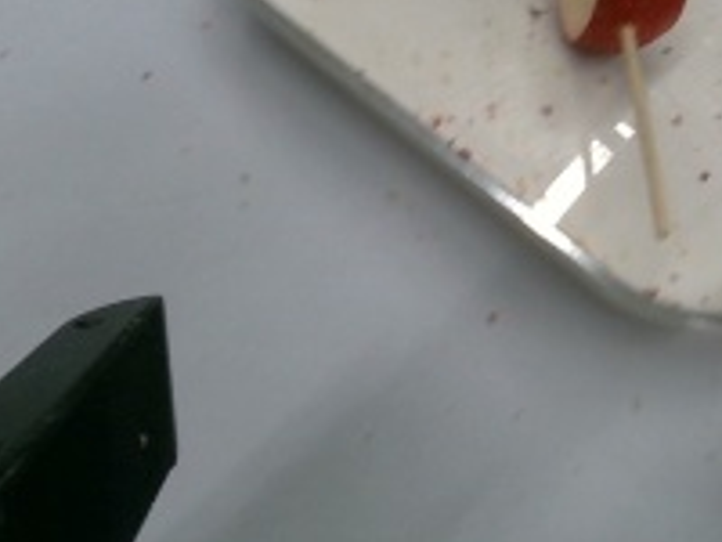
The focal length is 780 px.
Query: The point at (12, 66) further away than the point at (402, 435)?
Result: Yes.
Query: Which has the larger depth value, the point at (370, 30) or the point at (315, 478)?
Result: The point at (370, 30).
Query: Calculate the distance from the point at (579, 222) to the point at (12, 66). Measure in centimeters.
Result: About 12.7cm.
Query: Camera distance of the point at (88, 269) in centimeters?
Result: About 15.3cm.
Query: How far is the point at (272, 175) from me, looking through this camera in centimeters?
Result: About 16.4cm.
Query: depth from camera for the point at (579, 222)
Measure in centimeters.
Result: About 15.8cm.
